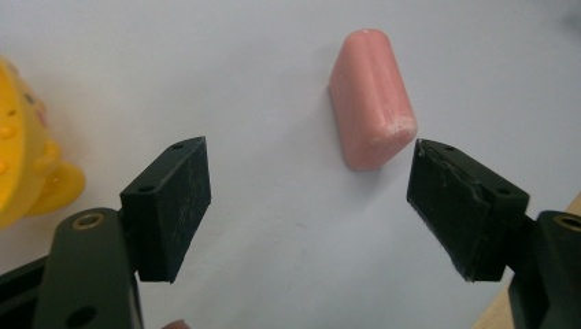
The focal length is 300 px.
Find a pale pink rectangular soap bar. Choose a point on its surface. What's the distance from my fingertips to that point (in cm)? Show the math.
Where the fingertips would meet: at (303, 151), depth ≈ 10.8 cm
Pale pink rectangular soap bar: at (374, 113), depth ≈ 16.1 cm
Forward = object depth - fingertip depth = 16.1 - 10.8 = 5.3 cm
Right of the fingertips ≈ 4.1 cm
Down from the fingertips ≈ -2.3 cm
Straight-line distance = √(forward² + right² + down²) = √(5.3² + 4.1² + (-2.3)²) = 7.1 cm
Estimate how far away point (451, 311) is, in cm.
17.6
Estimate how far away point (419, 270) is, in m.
0.183
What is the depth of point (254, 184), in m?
0.193
